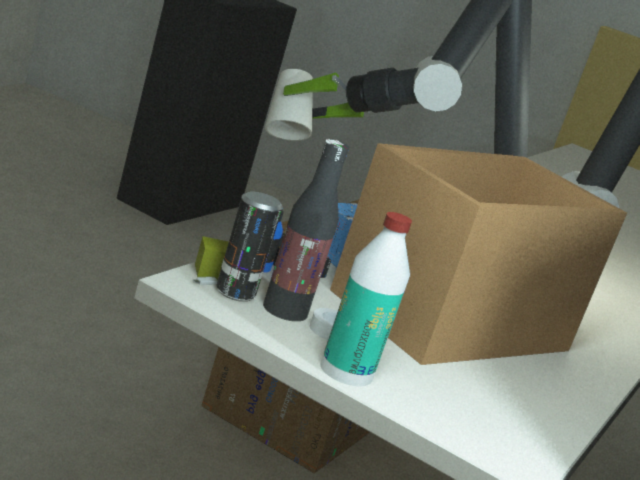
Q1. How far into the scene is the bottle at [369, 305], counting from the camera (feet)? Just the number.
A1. 3.9

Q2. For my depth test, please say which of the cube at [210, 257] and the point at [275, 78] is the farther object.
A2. point at [275, 78]

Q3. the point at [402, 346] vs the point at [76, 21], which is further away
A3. point at [76, 21]

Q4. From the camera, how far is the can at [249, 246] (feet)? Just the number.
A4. 4.3

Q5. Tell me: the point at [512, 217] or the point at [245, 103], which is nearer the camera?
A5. point at [512, 217]

